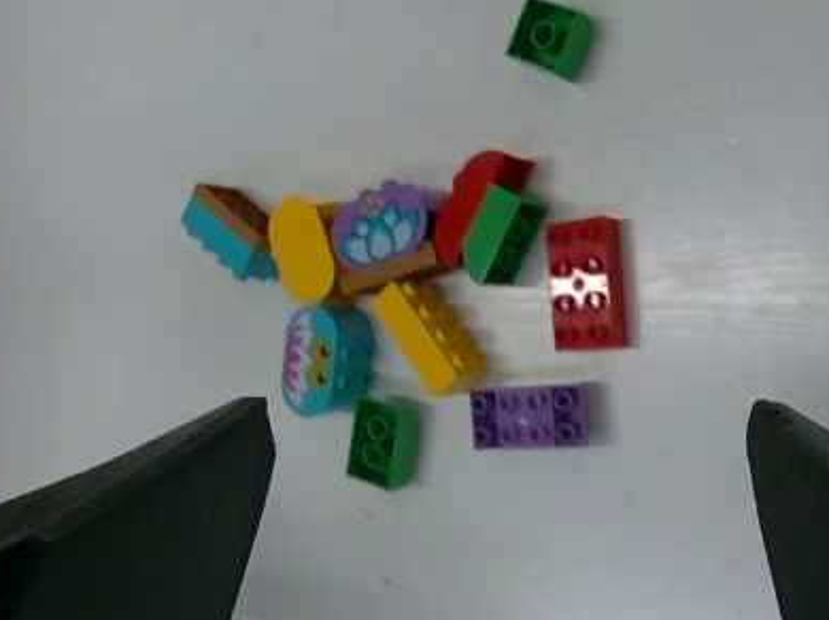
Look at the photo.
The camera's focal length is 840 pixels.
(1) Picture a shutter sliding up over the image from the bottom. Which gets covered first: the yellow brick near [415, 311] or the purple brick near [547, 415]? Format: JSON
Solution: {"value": "the purple brick"}
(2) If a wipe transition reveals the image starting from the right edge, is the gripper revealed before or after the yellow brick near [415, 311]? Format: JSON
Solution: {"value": "before"}
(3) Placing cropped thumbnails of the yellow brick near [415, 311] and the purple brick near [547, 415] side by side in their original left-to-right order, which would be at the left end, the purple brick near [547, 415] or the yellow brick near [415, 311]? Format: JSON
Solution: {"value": "the yellow brick"}
